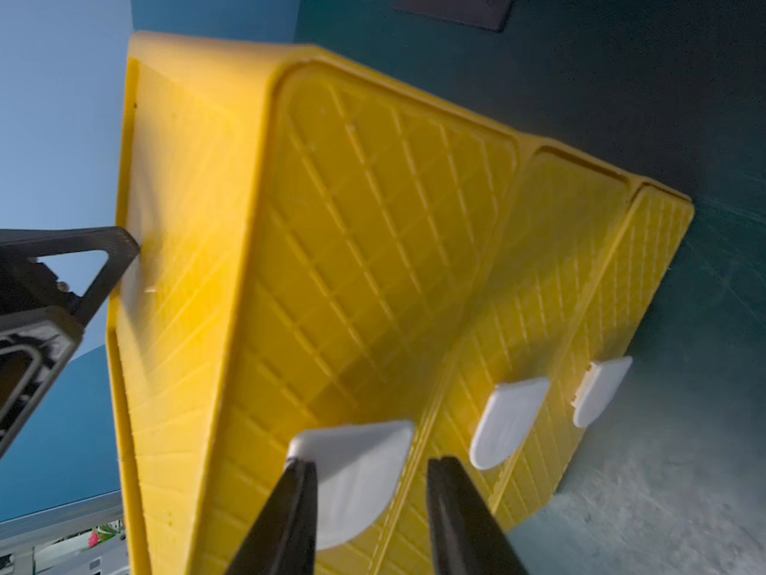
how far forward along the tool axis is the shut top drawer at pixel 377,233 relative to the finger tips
1.8 centimetres

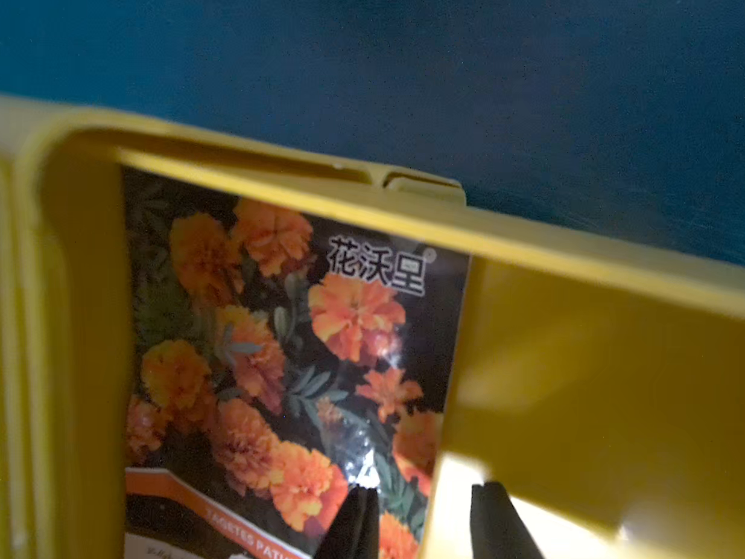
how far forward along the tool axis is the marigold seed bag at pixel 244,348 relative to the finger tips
3.4 centimetres

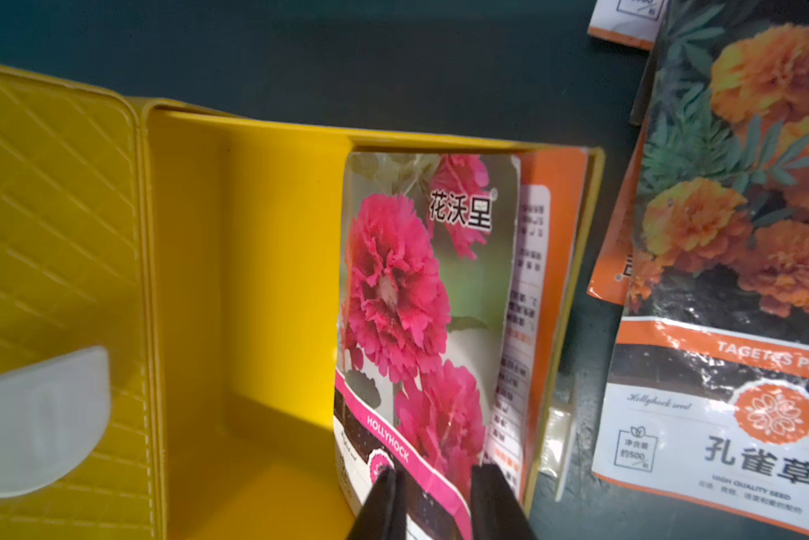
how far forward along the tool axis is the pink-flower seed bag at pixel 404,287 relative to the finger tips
4.8 centimetres

